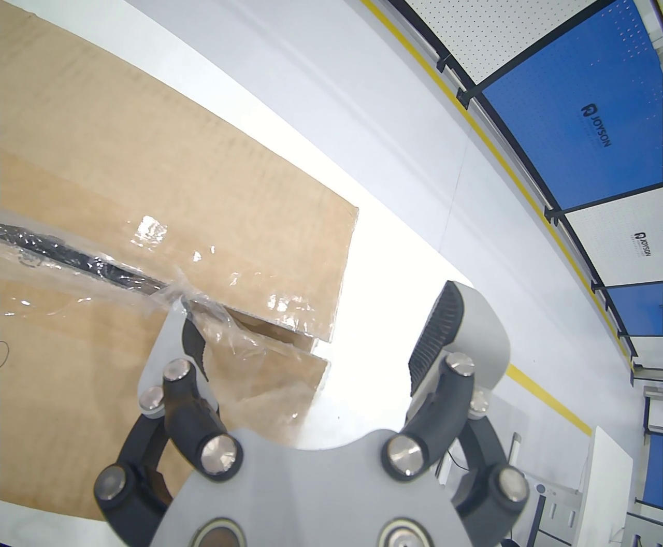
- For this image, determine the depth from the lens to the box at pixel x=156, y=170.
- 0.14 metres.
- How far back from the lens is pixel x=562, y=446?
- 2.03 metres.
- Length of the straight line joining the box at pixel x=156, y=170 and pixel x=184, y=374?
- 0.12 metres.
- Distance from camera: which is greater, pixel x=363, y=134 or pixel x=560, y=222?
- Pixel x=560, y=222.
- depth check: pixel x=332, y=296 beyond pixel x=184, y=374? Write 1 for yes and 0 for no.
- 1
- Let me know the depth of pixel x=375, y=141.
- 1.32 metres.
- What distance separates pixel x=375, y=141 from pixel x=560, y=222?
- 2.48 metres.
